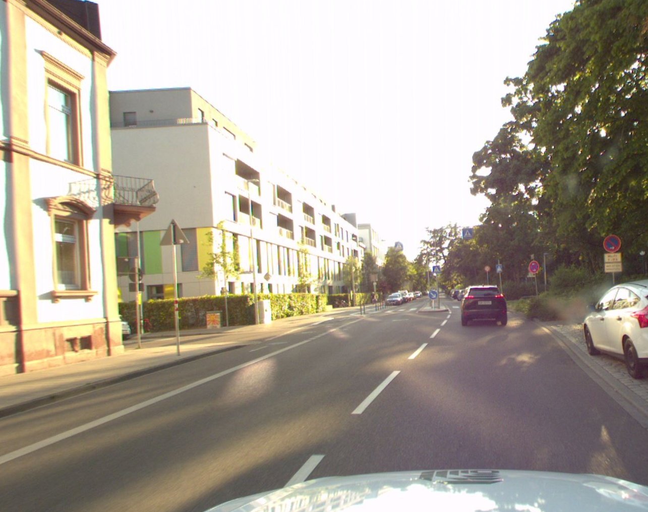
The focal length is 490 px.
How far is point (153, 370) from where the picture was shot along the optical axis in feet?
42.3

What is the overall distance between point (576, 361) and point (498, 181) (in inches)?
567

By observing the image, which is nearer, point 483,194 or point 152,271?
point 483,194

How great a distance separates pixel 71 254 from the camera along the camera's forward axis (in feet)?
53.8

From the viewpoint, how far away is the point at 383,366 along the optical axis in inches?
370

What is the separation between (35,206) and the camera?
48.8ft

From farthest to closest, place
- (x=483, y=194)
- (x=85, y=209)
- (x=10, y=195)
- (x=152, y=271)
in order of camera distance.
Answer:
(x=152, y=271) > (x=483, y=194) > (x=85, y=209) > (x=10, y=195)

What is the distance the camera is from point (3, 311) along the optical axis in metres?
13.8

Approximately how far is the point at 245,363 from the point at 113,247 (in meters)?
7.46

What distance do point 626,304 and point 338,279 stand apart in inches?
2763

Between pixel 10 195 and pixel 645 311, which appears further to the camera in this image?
pixel 10 195

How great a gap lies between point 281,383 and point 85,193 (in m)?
10.7

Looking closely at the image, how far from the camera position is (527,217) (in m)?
47.7

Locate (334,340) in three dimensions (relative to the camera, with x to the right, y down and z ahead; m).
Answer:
(0.49, 2.70, 16.01)

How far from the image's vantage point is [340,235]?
80.5 meters

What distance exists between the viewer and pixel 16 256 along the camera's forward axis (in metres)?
14.2

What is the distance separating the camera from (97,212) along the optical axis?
17099mm

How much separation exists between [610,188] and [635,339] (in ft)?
24.4

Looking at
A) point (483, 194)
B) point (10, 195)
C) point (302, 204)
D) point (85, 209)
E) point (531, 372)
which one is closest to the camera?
point (531, 372)

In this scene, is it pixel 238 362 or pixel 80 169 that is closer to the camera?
pixel 238 362

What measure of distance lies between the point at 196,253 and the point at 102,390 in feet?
88.3

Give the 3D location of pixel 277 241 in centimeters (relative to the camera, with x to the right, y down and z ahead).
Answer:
(-382, -130, 5016)

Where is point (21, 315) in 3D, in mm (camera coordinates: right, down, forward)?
(-6899, 1474, 14043)
